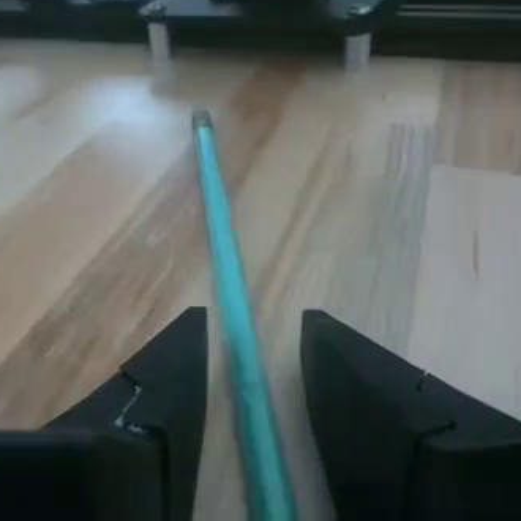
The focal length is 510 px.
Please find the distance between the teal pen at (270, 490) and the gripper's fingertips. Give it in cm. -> 3.3 centimeters
